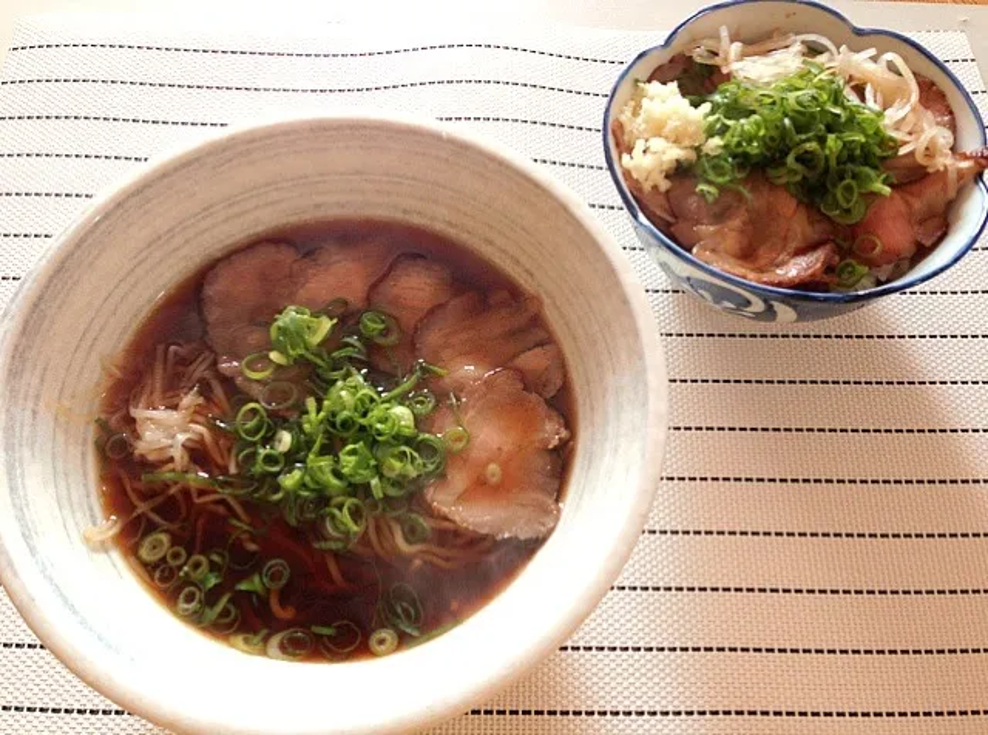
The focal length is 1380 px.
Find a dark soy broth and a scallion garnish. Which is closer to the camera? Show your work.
Dark soy broth: at (264, 527), depth ≈ 41.5 cm
Scallion garnish: at (798, 142), depth ≈ 46.3 cm
Depths: 41.5 < 46.3
Closer to the camera: dark soy broth
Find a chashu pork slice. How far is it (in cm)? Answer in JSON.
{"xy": [502, 460], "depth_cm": 41.9}
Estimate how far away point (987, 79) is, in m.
0.545
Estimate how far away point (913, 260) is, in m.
0.465
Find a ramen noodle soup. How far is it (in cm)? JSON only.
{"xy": [337, 439], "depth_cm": 41.1}
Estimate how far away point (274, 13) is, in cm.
56.3
